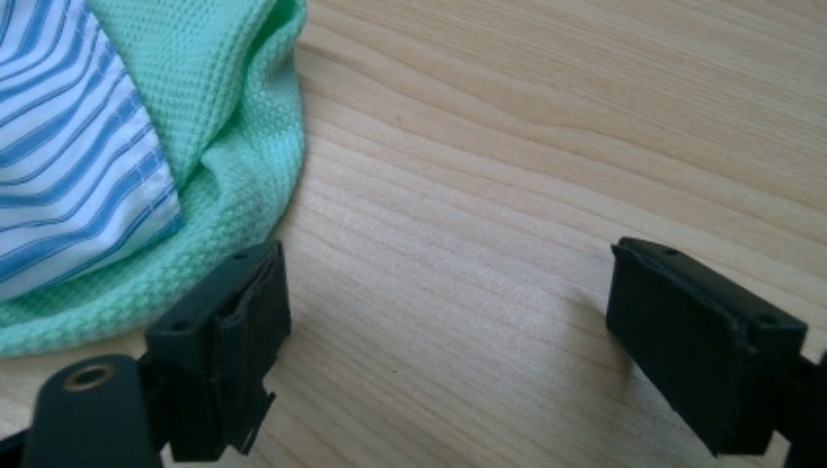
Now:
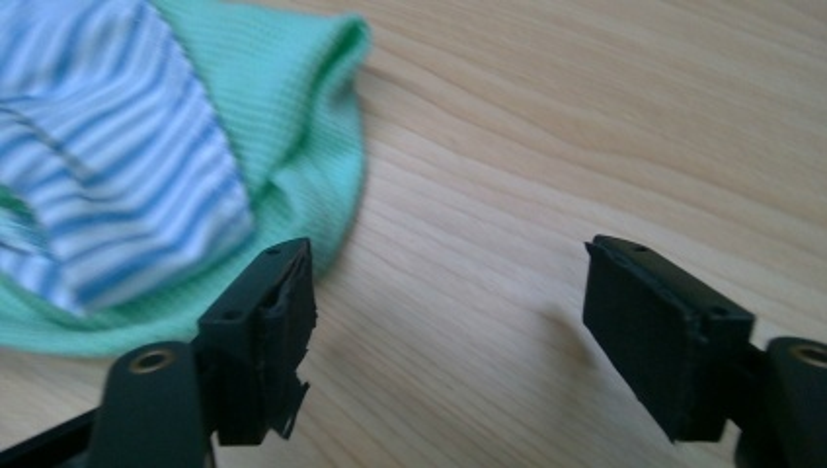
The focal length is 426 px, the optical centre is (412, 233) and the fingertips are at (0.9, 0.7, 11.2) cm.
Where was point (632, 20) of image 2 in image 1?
out of view
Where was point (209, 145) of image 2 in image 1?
[128, 124]
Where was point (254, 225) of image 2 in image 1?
[180, 207]
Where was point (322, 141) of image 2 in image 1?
[257, 119]
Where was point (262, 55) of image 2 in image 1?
[187, 28]
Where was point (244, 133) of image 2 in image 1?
[169, 111]
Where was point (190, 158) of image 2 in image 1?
[106, 138]
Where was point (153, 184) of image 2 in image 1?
[63, 165]
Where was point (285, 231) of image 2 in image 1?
[213, 212]
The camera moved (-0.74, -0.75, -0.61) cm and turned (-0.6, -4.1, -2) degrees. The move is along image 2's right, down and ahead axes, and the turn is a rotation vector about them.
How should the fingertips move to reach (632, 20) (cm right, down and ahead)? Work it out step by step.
Same point in image 1: out of view, so can't triangulate
Estimated depth ~ 16.9 cm
Right of the camera ~ 8.8 cm
Down from the camera ~ -8.6 cm
From the fingertips = (right, down, depth) - fingertips = (8.8, -8.6, 16.9) - (0.9, 0.7, 11.2) = (7.9, -9.3, 5.7) cm
Between the fingers? no
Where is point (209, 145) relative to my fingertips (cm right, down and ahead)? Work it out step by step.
Same point in image 1: (128, 124)
Lens distortion: small
Corrected for the turn = (128, 124) rotated by (0.6, 4.1, 2) degrees = (173, 115)
Disparity in x = 173 - 209 = -36 px
Pixels from centre = 173 - 412 = -239 px
Depth = (focal length * move right - pixels from centre * move ahead) / disparity = (426 * (-0.74) - (-239) * (-0.61)) / (-36) = (-315.24 - 145.79) / (-36) = -461.03 / (-36) = 12.8 cm
Right of the camera = (x - centre x) * depth / focal length = (209 - 412) * 12.8 / 426 = -6.1 cm
Down from the camera = (y - centre y) * depth / focal length = (145 - 233) * 12.8 / 426 = -2.6 cm
From the fingertips = (right, down, depth) - fingertips = (-6.1, -2.6, 12.8) - (0.9, 0.7, 11.2) = (-7.0, -3.3, 1.6) cm
Between the fingers? no
